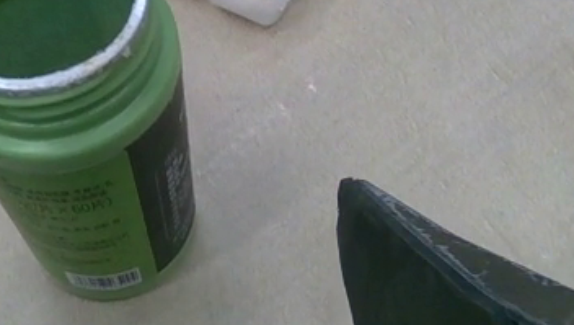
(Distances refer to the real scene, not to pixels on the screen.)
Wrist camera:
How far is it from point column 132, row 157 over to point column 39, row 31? Best guess: 3.9 centimeters.
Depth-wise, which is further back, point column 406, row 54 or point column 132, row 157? Point column 406, row 54 is farther.
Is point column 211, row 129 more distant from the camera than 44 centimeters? No.
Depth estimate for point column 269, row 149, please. Looks like 22.5 centimeters.
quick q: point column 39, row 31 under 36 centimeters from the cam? Yes.
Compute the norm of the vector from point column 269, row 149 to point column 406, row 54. It comes to 6.0 centimeters.
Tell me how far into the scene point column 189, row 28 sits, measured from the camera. The depth is 24.5 centimeters.
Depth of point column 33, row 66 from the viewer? Around 15.3 centimeters.
